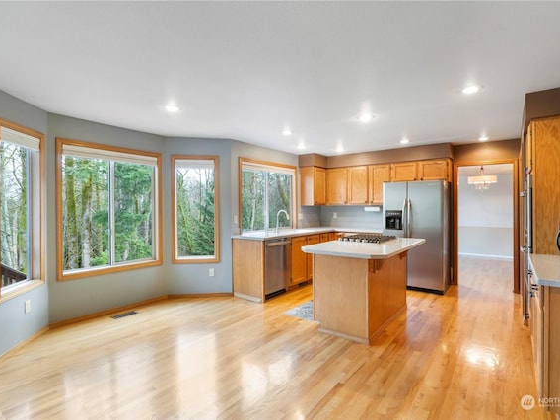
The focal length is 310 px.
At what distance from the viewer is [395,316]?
368 centimetres

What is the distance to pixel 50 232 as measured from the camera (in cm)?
340

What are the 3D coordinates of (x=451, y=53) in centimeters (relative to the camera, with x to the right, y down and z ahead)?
(116, -106, 210)

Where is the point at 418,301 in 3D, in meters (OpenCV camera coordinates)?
(1.99, 1.31, 4.41)

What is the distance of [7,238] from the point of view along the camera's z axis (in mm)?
2958

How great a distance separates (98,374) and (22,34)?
2.46 m

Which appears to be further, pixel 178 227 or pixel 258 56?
pixel 178 227

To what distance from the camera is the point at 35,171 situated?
325 centimetres

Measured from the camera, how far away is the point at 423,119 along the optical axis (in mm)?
3711

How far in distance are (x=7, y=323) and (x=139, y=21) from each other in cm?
291

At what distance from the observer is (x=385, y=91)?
2.80m

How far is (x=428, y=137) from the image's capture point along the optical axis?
4.66m

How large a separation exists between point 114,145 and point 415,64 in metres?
3.55

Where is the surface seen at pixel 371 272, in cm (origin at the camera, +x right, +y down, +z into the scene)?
(91, 63, 307)

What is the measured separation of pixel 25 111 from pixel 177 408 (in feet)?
10.1

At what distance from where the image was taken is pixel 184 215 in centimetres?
458

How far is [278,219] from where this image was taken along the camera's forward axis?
18.9 ft

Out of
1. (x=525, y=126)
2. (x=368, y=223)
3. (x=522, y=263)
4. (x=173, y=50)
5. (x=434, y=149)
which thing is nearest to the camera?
(x=173, y=50)

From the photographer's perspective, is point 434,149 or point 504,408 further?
point 434,149

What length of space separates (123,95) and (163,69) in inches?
29.7

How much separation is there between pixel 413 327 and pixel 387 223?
2.06m

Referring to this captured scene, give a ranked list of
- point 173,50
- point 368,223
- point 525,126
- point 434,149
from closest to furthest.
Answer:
point 173,50, point 525,126, point 434,149, point 368,223

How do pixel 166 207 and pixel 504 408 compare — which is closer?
pixel 504 408
